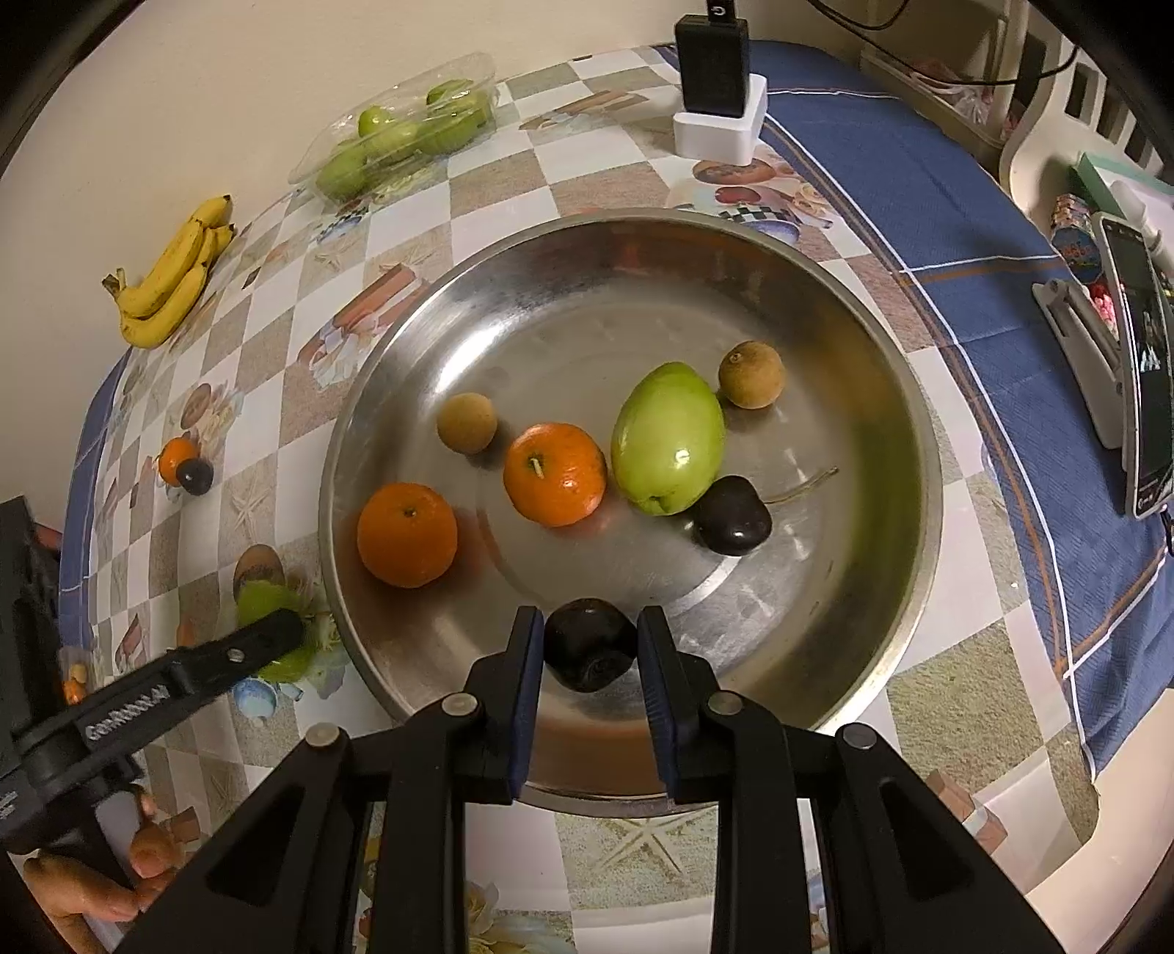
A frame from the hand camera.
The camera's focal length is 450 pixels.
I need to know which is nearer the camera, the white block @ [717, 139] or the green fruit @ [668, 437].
The green fruit.
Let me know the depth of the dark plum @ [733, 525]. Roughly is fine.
The dark plum @ [733, 525] sits about 14 cm away.
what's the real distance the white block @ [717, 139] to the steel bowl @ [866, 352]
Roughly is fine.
Around 17 cm.
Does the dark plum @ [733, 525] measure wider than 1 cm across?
Yes
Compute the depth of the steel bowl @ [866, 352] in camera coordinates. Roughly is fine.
14 cm, roughly.
